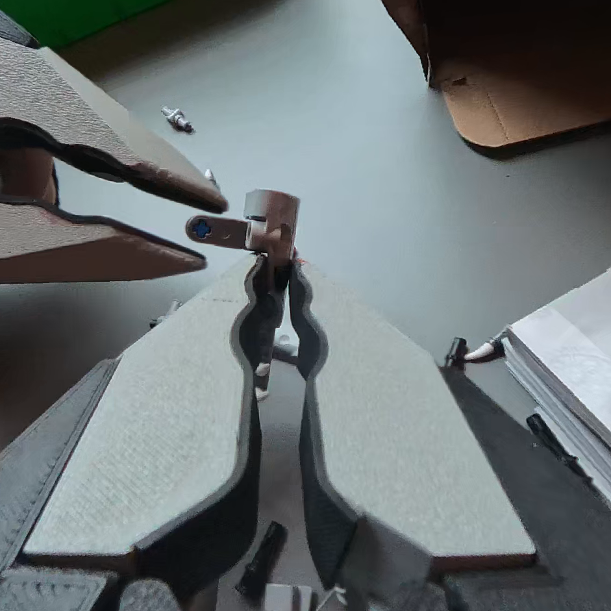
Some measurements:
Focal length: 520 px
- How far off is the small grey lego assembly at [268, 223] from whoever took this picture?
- 13.6 cm
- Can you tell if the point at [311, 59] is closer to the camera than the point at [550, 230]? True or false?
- False
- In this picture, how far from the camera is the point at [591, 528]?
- 6.9 cm
